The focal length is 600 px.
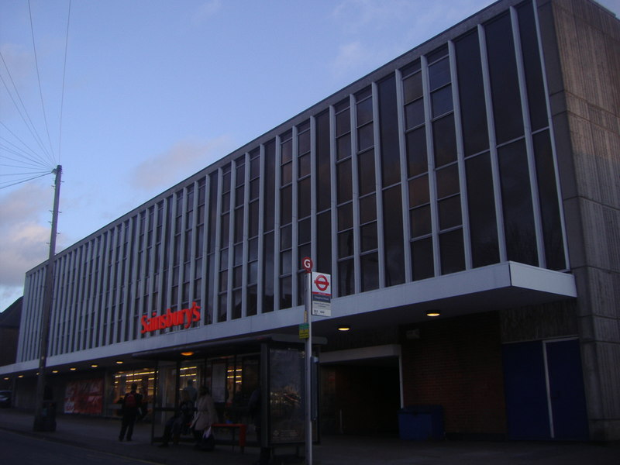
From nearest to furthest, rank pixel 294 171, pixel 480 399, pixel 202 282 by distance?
pixel 480 399 → pixel 294 171 → pixel 202 282

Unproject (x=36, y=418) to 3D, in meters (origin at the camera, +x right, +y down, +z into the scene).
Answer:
(-10.96, 7.46, 23.92)

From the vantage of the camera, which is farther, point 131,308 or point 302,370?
point 131,308

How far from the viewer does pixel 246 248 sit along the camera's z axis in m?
28.0

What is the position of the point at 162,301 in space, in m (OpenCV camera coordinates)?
(-8.37, 3.93, 33.91)

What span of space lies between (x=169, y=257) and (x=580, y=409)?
24.6 meters

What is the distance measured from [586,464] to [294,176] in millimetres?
17097

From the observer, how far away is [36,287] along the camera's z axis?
54125 millimetres

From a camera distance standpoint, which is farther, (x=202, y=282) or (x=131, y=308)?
(x=131, y=308)

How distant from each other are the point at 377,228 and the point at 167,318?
14730 mm

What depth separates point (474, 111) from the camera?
1886 centimetres

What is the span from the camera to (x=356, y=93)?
23812 millimetres

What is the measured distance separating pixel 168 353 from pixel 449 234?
376 inches

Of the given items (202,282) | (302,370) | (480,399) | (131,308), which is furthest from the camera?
(131,308)

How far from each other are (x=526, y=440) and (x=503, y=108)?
955cm

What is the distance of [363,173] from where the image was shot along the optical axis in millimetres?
22516

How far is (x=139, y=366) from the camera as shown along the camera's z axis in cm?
3553

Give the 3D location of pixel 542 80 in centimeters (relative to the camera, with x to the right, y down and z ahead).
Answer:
(671, -440, 1728)

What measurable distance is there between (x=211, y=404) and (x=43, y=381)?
11.1 meters

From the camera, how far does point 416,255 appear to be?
19.8 m

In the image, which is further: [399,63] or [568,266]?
[399,63]

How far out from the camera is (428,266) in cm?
1928

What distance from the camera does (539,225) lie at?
1642 cm
